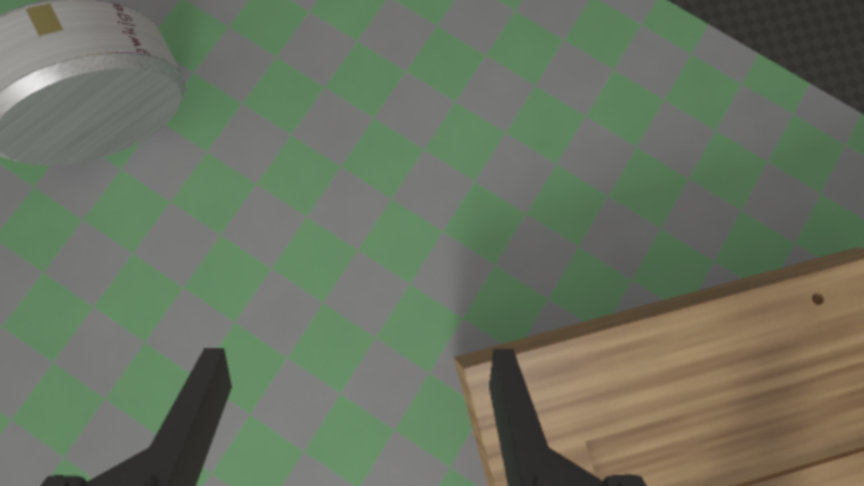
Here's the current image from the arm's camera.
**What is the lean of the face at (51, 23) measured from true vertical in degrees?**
70 degrees.

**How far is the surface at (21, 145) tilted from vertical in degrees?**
0 degrees.

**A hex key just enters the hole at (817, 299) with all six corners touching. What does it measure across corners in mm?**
6 mm.

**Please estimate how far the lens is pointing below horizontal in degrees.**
83 degrees.

